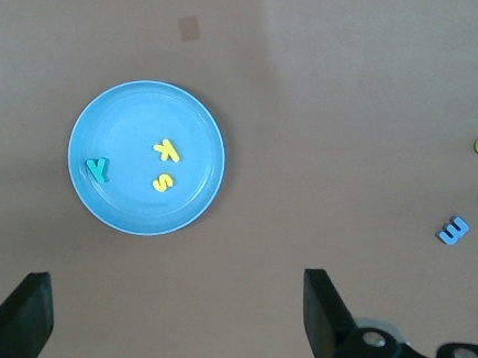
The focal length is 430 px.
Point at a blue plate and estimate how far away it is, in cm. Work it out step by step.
Position in the image: (123, 187)
Endpoints: (68, 158), (223, 158)
Size in pixels = 223 - 68 = 155 px
Physical size ≈ 19.7 cm
Distance from the camera = focal length · physical size / size in pixels = 430 · 19.7 / 155 = 54.7 cm
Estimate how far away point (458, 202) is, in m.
0.57
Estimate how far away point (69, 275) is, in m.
0.57
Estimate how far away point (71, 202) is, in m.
0.57
